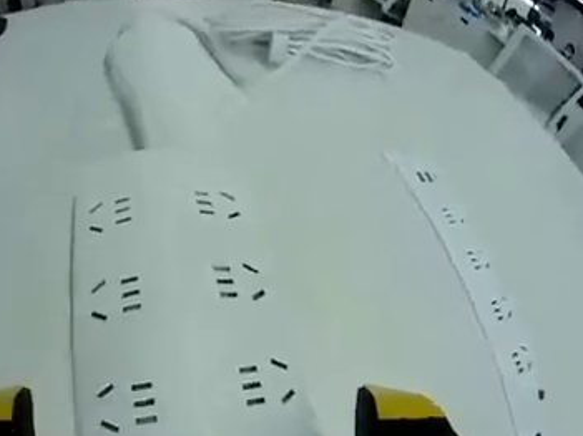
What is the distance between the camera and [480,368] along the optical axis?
0.18m

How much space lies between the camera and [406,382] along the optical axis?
0.546 feet

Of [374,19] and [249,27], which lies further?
[374,19]

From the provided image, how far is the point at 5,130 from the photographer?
200 millimetres

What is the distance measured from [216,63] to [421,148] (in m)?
0.22

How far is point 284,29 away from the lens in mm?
337

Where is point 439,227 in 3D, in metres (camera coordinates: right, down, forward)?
(0.114, 0.006, 0.253)

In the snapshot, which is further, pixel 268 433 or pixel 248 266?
pixel 248 266

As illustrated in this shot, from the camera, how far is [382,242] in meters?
0.22

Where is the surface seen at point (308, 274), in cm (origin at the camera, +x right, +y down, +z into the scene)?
(1.0, 3.0, 19.0)

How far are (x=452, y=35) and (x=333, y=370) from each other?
2.56 m

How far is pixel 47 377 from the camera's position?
0.11 meters

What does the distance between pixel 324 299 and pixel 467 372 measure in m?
0.10

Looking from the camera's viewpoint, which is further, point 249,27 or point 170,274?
point 249,27

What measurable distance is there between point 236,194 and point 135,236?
0.06 metres

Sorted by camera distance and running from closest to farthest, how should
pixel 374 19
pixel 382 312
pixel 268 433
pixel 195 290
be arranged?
pixel 268 433 → pixel 195 290 → pixel 382 312 → pixel 374 19

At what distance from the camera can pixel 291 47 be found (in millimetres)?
347

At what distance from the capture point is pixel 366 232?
0.738ft

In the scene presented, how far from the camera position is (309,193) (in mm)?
233

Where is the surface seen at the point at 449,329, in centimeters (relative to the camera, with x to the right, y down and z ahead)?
(10.2, 6.5, 19.7)

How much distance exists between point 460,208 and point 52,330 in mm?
306

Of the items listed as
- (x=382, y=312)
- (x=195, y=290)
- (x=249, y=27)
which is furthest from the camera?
(x=249, y=27)
